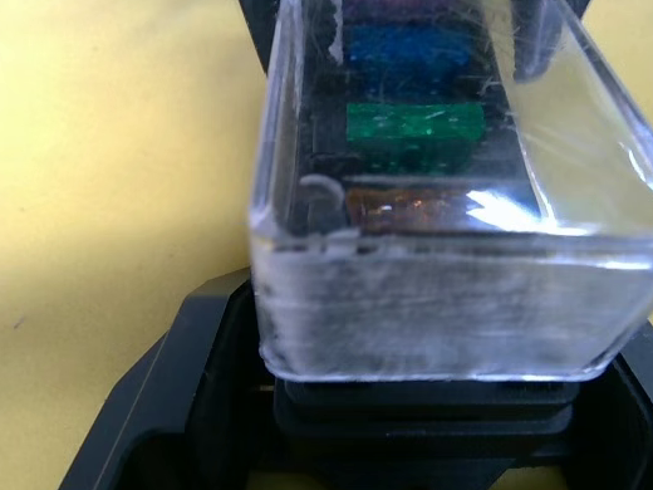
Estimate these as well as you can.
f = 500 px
> What depth would a depth sensor at the camera report for point 28,481? No need to be exact.
79 mm
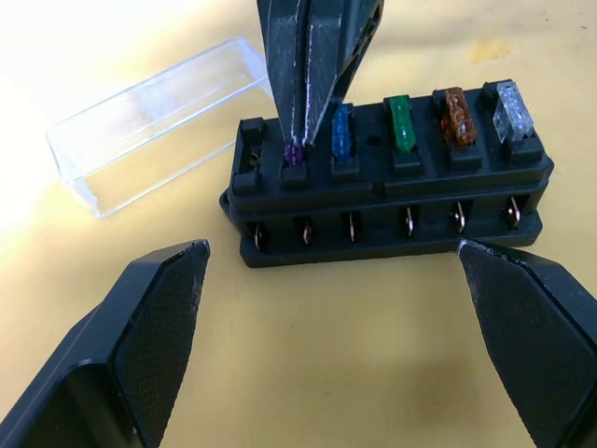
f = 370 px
> What depth would a depth sensor at the camera report for the blue fuse at 342,131? No need to be exact.
109 mm
